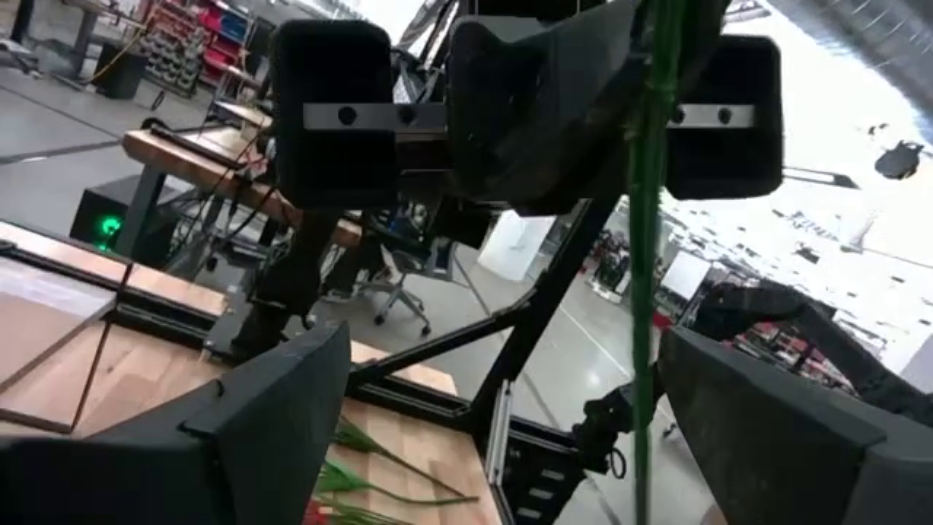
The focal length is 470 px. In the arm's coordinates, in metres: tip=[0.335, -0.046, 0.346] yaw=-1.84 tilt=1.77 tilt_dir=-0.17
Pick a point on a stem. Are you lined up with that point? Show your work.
Stem: at (650, 219)
Where the gripper would land, going straight down: (513, 348)
Error right in the image ≈ 0.017 m
Error up in the image ≈ 0.005 m
Image right, in the arm's axes = (cos(yaw), sin(yaw)) = (cos(-1.84), sin(-1.84)) = (-0.266, -0.964)
Image up, in the arm's axes = (-sin(yaw), cos(yaw)) = (0.964, -0.266)
Move = error right * image right + error up * image up = 0.017 * (-0.266, -0.964) + 0.005 * (0.964, -0.266) = (0.000, -0.018) m
Goal = tip + move = (0.335, -0.046) + (0.000, -0.018) = (0.335, -0.064) m
Length of the move = sqrt(0.000^2 + (-0.018)^2) = 0.018 m
Lined up (within 0.02 m)? 0.018 < 0.02, so yes
